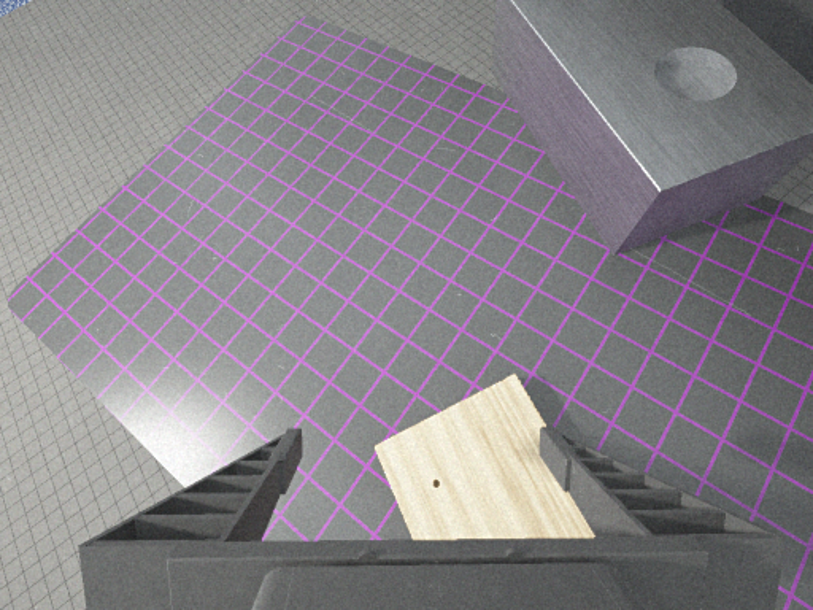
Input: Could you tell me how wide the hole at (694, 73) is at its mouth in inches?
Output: 1.8
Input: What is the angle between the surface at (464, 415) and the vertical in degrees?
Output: 90
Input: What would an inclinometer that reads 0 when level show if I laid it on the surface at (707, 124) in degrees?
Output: 0
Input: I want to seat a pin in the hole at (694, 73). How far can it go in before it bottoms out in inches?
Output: 0.5
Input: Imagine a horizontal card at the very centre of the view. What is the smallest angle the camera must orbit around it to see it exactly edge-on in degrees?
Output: 67
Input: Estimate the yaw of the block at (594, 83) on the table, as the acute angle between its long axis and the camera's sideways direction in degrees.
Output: 70
